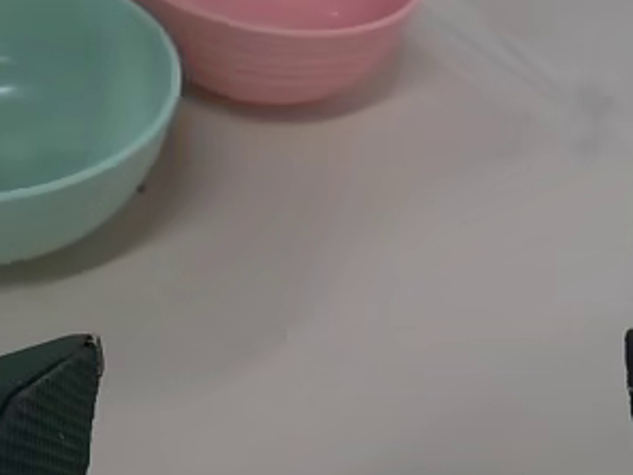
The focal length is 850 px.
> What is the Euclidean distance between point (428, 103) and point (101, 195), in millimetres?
194 mm.
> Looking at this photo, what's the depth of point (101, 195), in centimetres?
24.6 cm.
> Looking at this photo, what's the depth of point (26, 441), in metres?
0.075 m.
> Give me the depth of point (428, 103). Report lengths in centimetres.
39.5 cm.
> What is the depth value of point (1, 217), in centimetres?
22.8 cm.
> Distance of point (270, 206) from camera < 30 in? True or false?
True.
